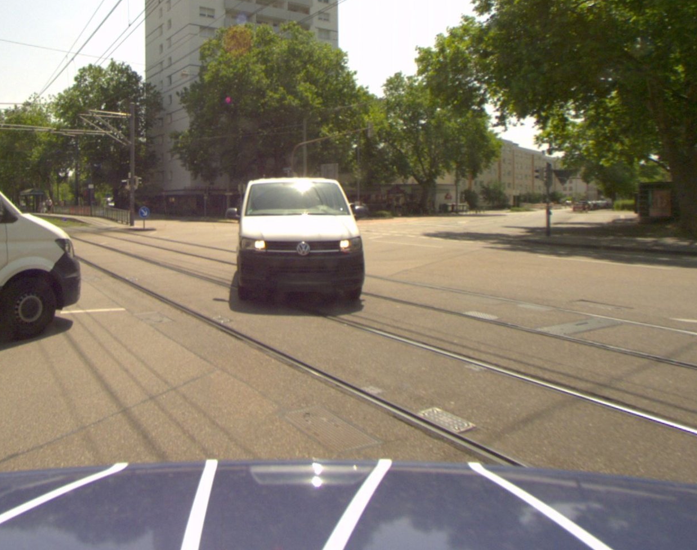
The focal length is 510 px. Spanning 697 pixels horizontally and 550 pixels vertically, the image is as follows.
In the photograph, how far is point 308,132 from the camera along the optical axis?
47514 millimetres

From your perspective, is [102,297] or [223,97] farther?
[223,97]

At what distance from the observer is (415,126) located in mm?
67309

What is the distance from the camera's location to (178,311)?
749 centimetres

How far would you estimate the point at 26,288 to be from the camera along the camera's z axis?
17.5 ft

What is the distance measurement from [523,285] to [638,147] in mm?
43420

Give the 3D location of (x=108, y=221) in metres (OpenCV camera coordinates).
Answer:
(-17.56, -3.64, 34.39)

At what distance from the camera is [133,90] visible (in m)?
61.0

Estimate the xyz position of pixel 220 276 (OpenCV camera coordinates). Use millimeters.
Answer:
(-2803, 72, 10761)

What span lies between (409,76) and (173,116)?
1294 inches

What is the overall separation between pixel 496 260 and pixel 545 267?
1396 mm

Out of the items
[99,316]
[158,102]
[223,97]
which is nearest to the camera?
[99,316]

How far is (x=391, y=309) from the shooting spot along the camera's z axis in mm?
8244

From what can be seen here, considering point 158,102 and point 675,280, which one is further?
point 158,102

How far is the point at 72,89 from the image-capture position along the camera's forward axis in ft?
215

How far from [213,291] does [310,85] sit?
4275 centimetres

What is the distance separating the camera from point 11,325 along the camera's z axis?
494 cm

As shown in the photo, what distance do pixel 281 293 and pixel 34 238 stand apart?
4578 millimetres

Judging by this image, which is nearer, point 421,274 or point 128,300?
point 128,300

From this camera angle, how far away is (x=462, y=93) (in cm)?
2688

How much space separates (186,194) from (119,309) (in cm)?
6293

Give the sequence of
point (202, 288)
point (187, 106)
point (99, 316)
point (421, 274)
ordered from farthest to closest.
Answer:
point (187, 106)
point (421, 274)
point (202, 288)
point (99, 316)

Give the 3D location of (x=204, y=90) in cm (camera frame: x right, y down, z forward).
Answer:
(-1720, -2189, 5703)
